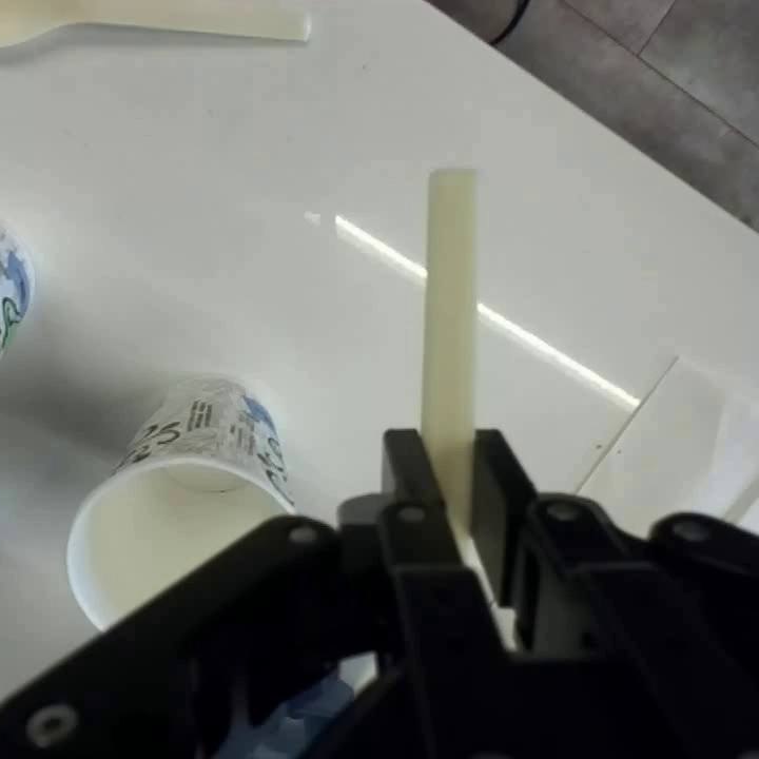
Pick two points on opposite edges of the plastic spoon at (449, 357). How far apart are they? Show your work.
Real size ≈ 1.1 cm
Edges: (423, 356), (475, 358)
Apparent size = √((475 - 423)² + (358 - 356)²) = 52 px
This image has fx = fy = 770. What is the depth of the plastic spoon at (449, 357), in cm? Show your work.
Distance from the camera = focal length · real size / apparent size = 770 · 1.1 / 52 = 16.3 cm
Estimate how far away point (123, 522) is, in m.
0.32
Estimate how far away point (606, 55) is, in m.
1.14
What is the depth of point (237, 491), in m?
0.39
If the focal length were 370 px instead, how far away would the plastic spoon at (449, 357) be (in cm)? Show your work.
Distance from the camera = focal length · real size / apparent size = 370 · 1.1 / 52 = 7.8 cm
